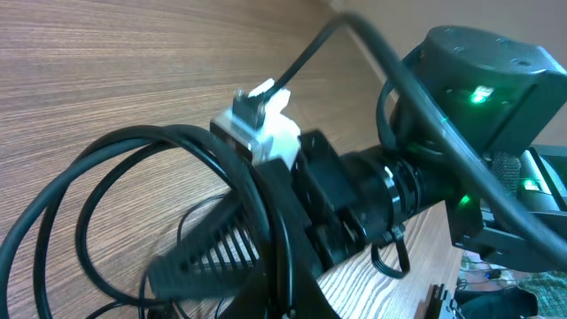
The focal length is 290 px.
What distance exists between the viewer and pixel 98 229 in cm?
25.0

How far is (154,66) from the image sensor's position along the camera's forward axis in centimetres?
36.5

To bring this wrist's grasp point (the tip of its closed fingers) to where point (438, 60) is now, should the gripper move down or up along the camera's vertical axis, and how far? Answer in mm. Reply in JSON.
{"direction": "up", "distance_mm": 84}

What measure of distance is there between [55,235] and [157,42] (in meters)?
0.27

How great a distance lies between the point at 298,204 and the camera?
0.478 ft

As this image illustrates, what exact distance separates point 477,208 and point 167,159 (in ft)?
0.95

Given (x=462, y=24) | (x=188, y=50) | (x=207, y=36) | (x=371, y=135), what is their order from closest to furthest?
1. (x=188, y=50)
2. (x=207, y=36)
3. (x=371, y=135)
4. (x=462, y=24)

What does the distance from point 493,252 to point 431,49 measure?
0.423 feet

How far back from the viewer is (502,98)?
0.14 metres

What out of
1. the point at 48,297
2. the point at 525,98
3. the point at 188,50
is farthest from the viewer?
the point at 188,50

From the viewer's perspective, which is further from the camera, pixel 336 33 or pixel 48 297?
pixel 336 33

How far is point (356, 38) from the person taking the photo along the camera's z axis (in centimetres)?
92.0

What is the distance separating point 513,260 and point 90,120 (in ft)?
1.21

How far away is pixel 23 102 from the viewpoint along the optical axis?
0.26 meters

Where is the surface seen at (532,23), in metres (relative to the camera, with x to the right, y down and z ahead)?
(0.571, -0.314, 0.653)

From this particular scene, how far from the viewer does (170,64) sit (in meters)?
0.38

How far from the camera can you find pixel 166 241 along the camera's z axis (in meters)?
0.28

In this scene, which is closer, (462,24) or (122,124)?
(122,124)

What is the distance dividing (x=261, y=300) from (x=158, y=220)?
0.26 m

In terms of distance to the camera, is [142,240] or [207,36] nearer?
[142,240]

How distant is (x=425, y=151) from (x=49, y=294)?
281 mm

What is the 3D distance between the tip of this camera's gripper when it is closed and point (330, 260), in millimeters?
49

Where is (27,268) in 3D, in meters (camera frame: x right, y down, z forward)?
(-0.190, 0.080, 0.210)

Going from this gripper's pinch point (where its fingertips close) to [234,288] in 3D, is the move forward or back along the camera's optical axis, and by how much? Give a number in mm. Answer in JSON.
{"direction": "forward", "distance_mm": 43}

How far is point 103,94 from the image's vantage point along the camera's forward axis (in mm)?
306

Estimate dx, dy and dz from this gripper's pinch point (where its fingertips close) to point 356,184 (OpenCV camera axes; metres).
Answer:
(0.040, -0.020, 0.061)

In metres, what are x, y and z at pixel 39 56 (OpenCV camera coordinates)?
(-0.242, -0.103, 0.281)
